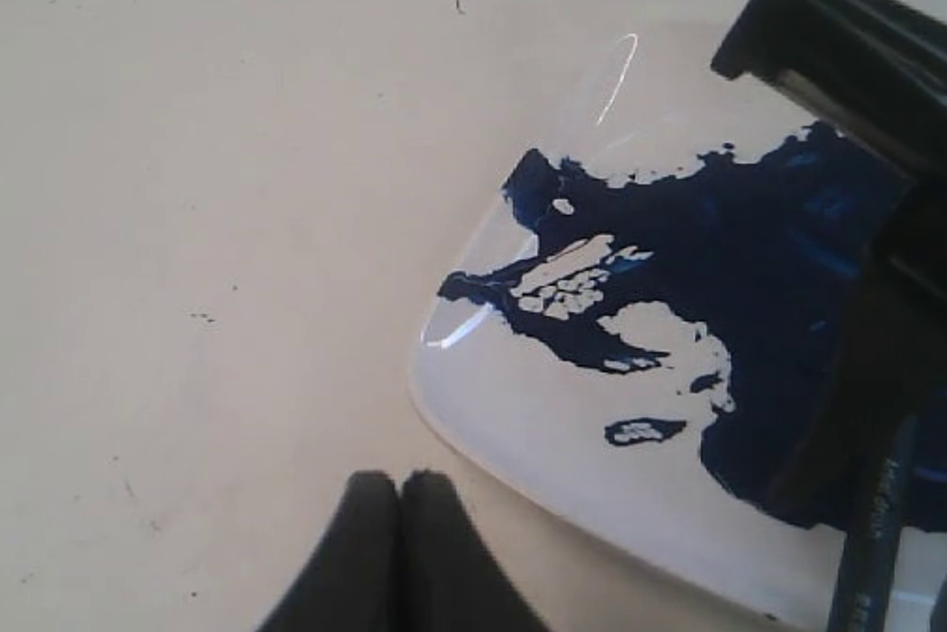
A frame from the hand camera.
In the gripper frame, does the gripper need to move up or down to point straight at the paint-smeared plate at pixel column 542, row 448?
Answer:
down
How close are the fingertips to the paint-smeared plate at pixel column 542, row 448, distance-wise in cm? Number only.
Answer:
15.6
